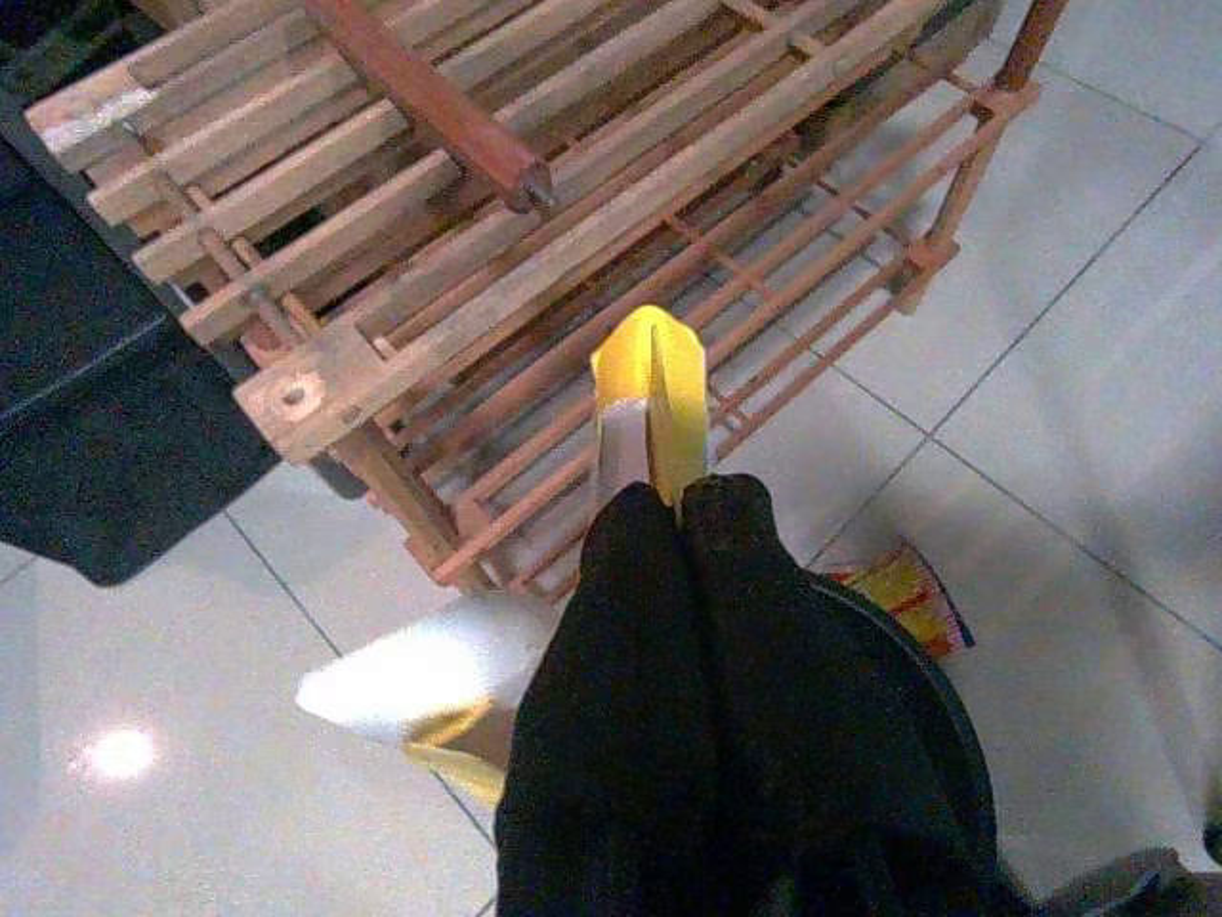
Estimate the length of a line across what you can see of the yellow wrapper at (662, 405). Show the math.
Physical size ≈ 1.9 cm
Edge pixels: (596, 408), (707, 403)
Apparent size = sqrt((707 - 596)^2 + (408 - 403)^2) = 111 px
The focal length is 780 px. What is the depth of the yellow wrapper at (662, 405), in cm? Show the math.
Depth = focal length * physical size / apparent size = 780 * 1.9 / 111 = 13.4 cm
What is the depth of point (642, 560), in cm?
7.8
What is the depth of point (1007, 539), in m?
0.733
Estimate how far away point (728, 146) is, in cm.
34.8
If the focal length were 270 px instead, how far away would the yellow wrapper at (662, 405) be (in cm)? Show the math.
Depth = focal length * physical size / apparent size = 270 * 1.9 / 111 = 4.6 cm
